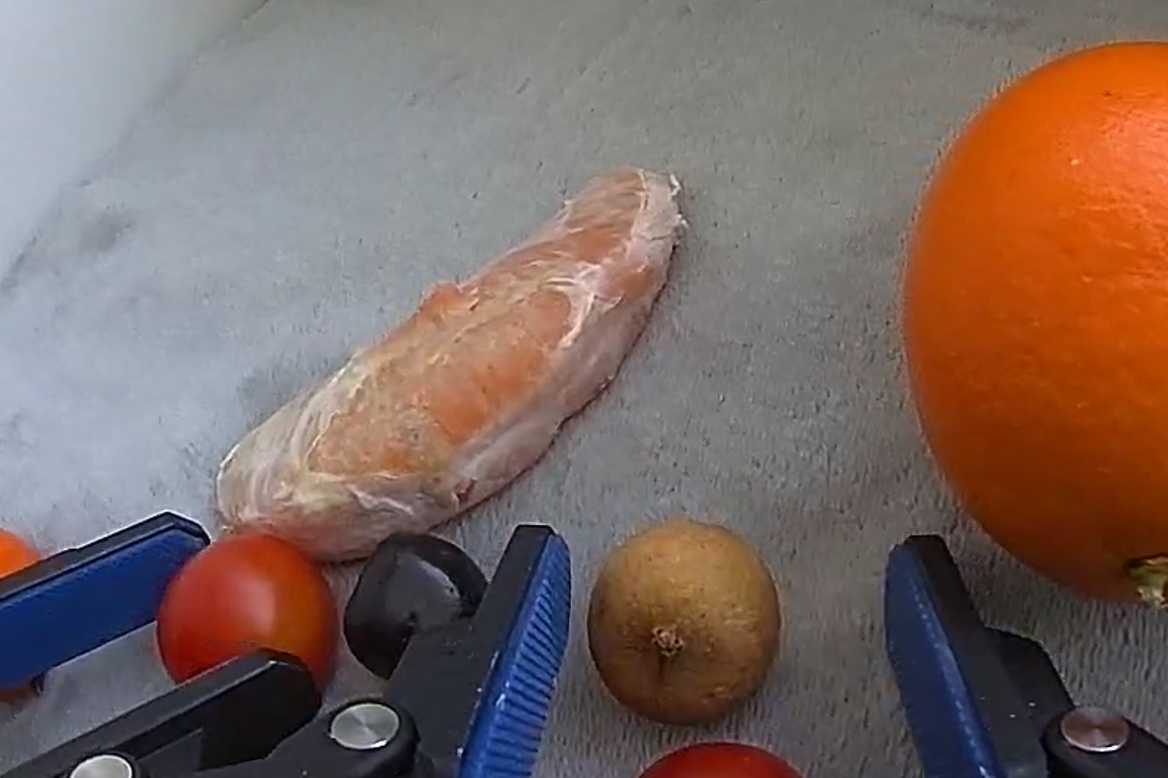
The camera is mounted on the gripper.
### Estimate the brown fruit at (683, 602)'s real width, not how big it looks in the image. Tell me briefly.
roughly 2.5 centimetres

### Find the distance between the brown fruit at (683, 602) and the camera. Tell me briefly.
Looks like 10.9 centimetres.

